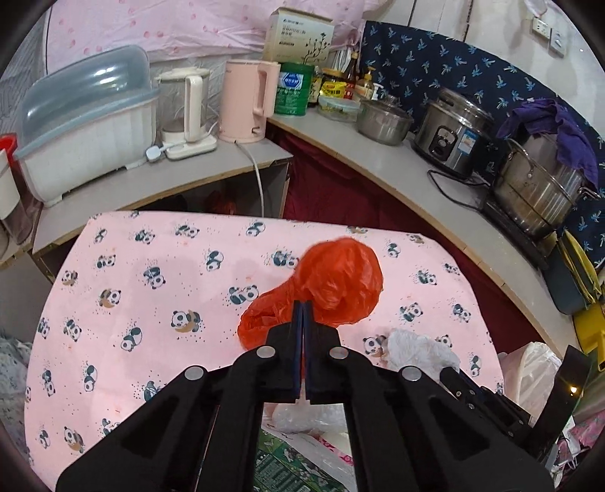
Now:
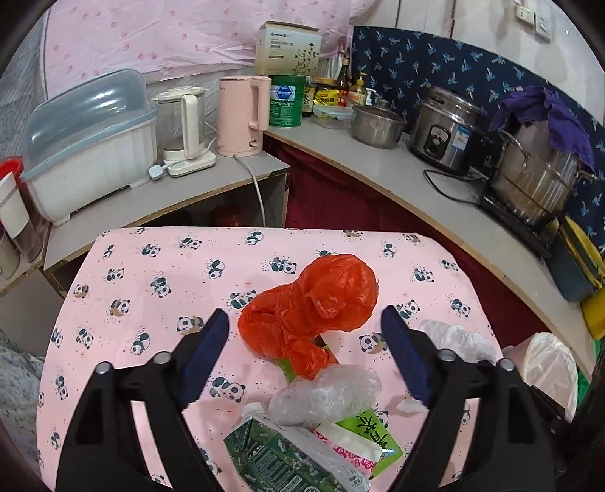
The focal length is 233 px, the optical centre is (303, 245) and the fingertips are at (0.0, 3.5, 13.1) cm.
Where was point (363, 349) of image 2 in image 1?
[367, 351]
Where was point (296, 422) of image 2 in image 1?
[302, 429]
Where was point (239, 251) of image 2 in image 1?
[239, 241]
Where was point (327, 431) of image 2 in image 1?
[333, 439]
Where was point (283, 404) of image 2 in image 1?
[289, 412]
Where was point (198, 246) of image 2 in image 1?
[196, 234]
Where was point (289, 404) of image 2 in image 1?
[295, 412]
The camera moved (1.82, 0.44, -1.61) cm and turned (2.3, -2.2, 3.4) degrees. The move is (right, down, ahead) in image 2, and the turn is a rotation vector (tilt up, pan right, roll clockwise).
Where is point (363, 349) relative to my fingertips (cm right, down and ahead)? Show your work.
Match in image 1: (367, 351)
Lens distortion: large, but it has little effect on this depth
With the camera's turn undone = (367, 351) rotated by (-2.3, 2.2, -3.4) degrees = (385, 359)
Parallax in x = 385 - 363 = 22 px
Pixels from centre = 385 - 303 = 82 px
Depth = (focal length * move right - pixels from centre * move ahead) / parallax = (233 * 1.82 - 82 * (-1.61)) / 22 = (424.06 - (-132.02)) / 22 = 556.08 / 22 = 25.3 cm
Right of the camera: about 7.3 cm
Down from the camera: about 12.4 cm
From the fingertips = (right, down, depth) - fingertips = (7.3, 12.4, 25.3) - (0.0, 3.5, 13.1) = (7.3, 8.9, 12.2) cm
Between the fingers? no
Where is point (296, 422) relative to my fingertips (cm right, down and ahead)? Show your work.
Match in image 1: (302, 429)
Lens distortion: too large to triangulate
Depth by eye: about 14.1 cm
Right of the camera: about -0.5 cm
Down from the camera: about 13.5 cm
From the fingertips = (right, down, depth) - fingertips = (-0.5, 13.5, 14.1) - (0.0, 3.5, 13.1) = (-0.5, 10.0, 1.0) cm
Between the fingers? no
